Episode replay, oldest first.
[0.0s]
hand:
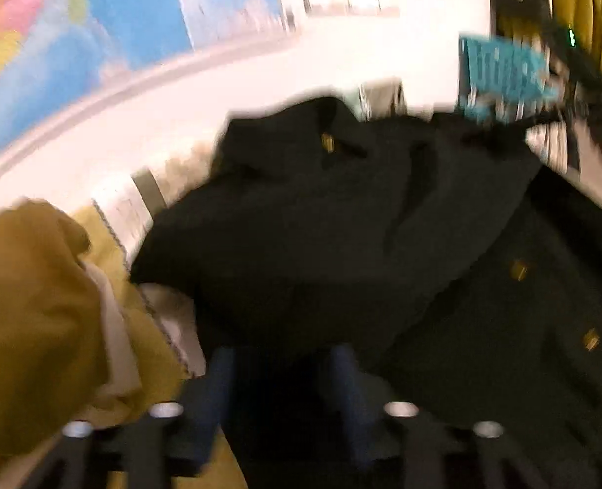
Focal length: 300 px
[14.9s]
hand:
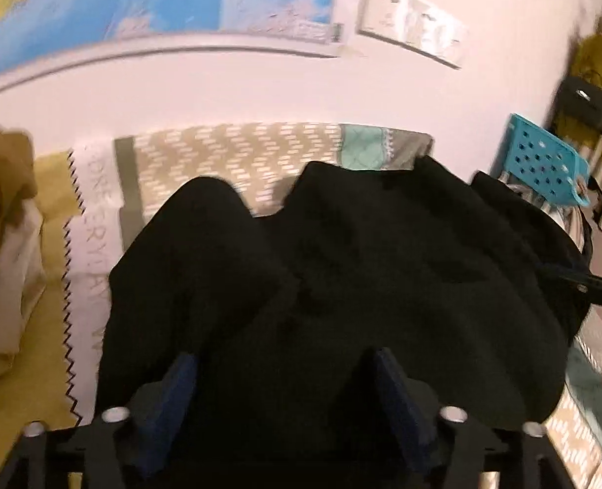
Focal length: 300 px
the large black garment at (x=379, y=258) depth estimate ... 18.9 centimeters.
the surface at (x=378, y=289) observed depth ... 16.4 centimeters.
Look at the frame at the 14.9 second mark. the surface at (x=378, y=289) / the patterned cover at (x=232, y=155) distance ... 26.6 centimeters.
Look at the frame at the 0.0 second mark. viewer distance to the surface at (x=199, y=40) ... 28.0 centimeters.
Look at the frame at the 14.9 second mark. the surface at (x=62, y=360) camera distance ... 12.8 centimeters.
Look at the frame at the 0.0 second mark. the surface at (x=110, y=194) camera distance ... 28.9 centimeters.
